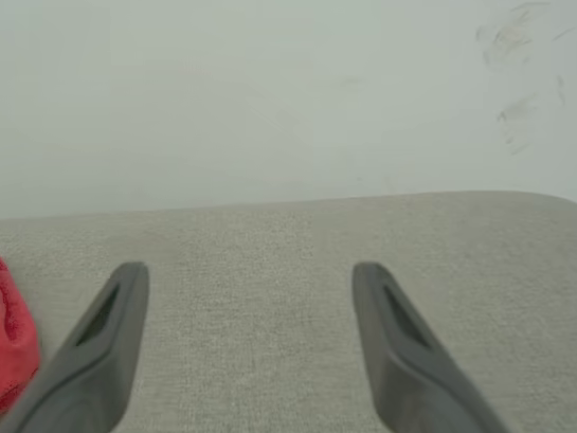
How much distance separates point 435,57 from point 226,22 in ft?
0.829

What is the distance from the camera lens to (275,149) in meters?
0.671

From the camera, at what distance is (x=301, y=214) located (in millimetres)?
460

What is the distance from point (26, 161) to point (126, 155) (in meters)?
0.129

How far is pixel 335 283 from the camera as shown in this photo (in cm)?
35.2

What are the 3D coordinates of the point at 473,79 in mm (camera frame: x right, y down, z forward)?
(225, -166, 661)

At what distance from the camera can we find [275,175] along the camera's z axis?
2.251 ft

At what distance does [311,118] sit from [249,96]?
8.3cm

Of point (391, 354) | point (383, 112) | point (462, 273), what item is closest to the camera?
point (391, 354)

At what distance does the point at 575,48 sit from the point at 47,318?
664 mm

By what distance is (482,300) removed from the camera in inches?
13.41

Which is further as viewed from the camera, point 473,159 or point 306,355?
point 473,159

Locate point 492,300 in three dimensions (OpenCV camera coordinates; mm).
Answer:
(131, 54, 341)

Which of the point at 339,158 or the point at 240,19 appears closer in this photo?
the point at 240,19

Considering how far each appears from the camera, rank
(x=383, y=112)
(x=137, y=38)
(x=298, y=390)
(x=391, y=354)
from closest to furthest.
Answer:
(x=391, y=354) < (x=298, y=390) < (x=137, y=38) < (x=383, y=112)

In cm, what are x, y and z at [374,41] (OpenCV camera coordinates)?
(9.9, -20.4, 62.8)

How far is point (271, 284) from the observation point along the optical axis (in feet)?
1.149

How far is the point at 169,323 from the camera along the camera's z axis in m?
0.309

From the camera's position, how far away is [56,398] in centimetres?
7.3

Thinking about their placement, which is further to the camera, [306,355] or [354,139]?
[354,139]

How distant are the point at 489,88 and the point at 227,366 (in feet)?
1.760

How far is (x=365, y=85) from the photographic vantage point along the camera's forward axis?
25.52 inches

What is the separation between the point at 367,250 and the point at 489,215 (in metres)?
0.134
